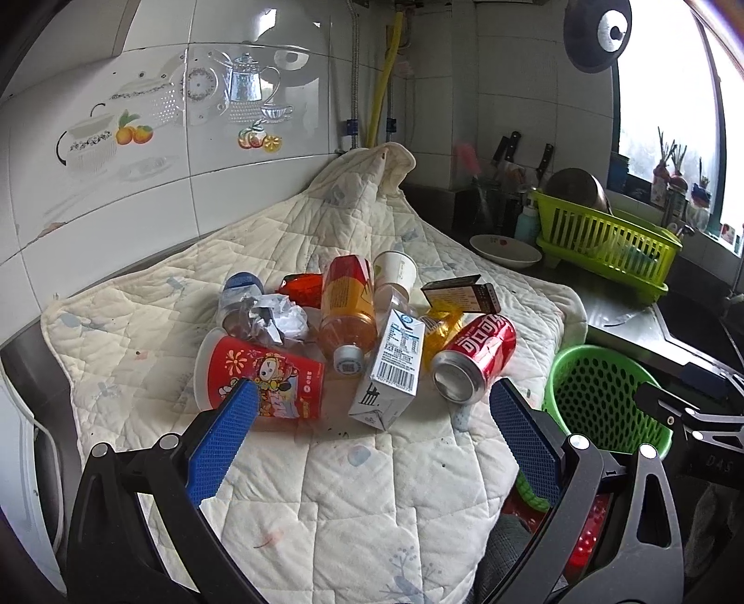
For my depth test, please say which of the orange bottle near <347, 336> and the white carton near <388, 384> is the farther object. The orange bottle
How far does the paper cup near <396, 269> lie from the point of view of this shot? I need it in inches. 16.8 in
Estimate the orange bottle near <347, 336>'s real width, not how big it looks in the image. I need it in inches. 2.3 in
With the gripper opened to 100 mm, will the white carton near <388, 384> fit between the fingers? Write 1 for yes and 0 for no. 1
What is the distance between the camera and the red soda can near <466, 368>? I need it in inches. 10.0 in
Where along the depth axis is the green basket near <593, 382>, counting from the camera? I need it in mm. 416 mm
